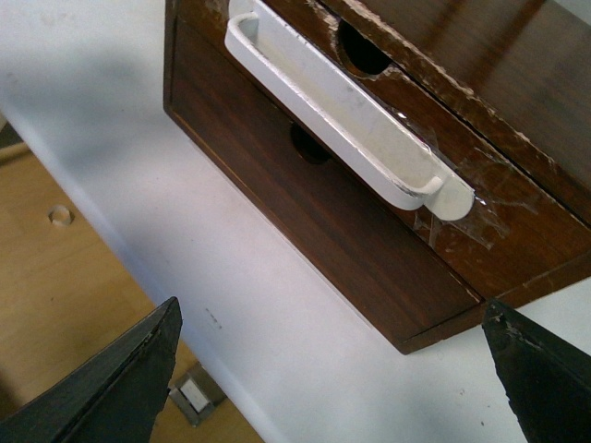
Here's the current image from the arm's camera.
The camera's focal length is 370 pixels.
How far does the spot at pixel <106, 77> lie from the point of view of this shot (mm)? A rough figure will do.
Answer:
It's about 409 mm away.
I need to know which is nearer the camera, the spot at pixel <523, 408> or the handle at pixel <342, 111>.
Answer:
Looks like the spot at pixel <523, 408>.
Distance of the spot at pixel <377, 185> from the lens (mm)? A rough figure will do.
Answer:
Around 205 mm.
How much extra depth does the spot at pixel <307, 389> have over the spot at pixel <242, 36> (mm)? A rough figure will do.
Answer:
About 69 mm.
